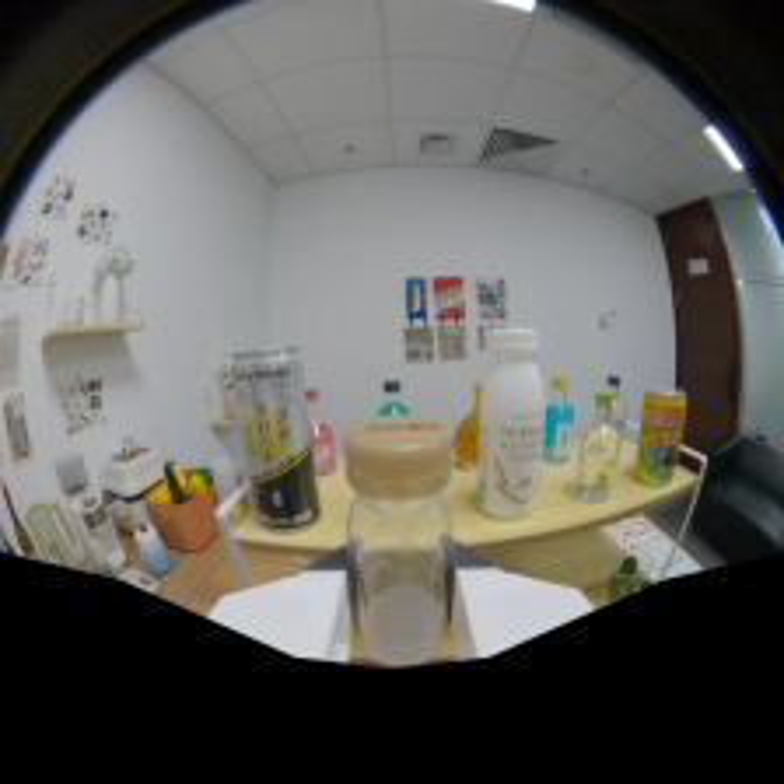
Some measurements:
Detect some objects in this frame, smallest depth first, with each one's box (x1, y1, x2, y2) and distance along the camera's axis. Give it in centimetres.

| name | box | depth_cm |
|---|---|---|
| black and silver can | [231, 346, 322, 532] | 19.7 |
| white plastic bottle | [476, 329, 546, 518] | 20.4 |
| clear glass bottle | [578, 392, 620, 500] | 21.1 |
| clear glass bottle | [542, 378, 574, 466] | 30.7 |
| clear glass bottle | [452, 385, 483, 472] | 32.1 |
| clear glass bottle | [378, 382, 410, 416] | 32.3 |
| pink bottle | [304, 388, 336, 476] | 32.8 |
| orange basket | [144, 483, 217, 553] | 57.0 |

